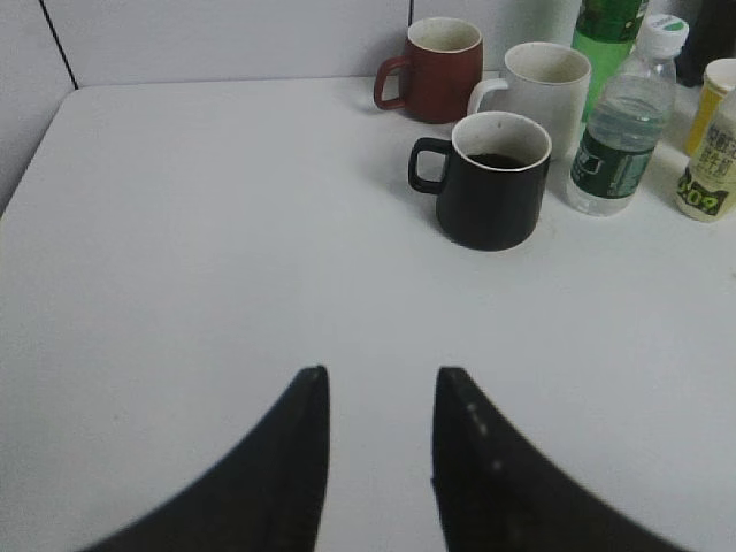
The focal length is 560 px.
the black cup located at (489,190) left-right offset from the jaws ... Right 0.090 m
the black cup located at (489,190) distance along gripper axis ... 0.334 m
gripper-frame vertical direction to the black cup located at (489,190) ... Down
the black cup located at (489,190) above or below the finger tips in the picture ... Above
